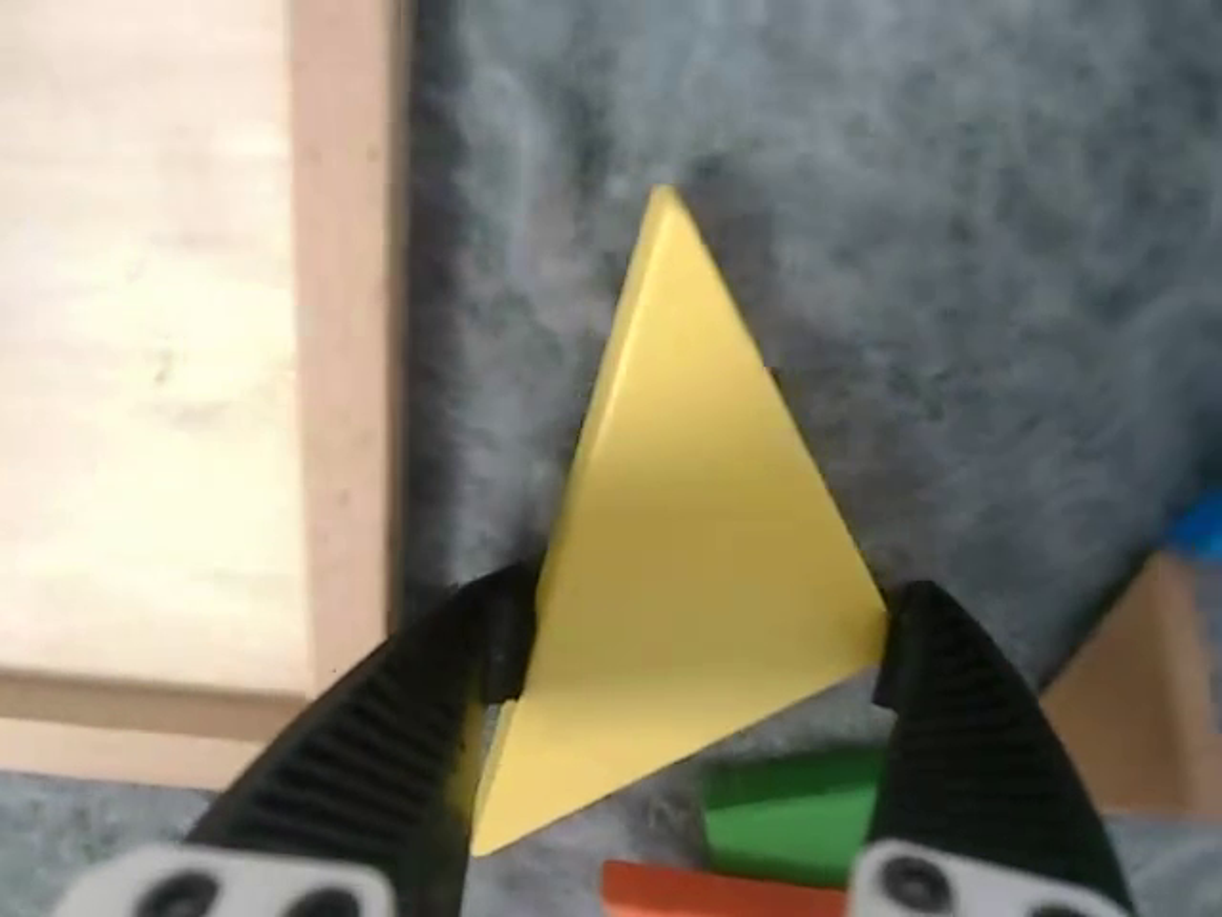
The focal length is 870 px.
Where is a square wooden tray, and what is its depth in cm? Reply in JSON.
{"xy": [201, 163], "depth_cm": 9.6}
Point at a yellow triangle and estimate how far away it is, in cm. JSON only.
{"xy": [711, 597], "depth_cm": 11.0}
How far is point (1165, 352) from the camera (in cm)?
10.4
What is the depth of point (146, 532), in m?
0.114
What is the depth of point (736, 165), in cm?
9.6
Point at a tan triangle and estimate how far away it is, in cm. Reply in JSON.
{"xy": [1131, 705], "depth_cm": 11.6}
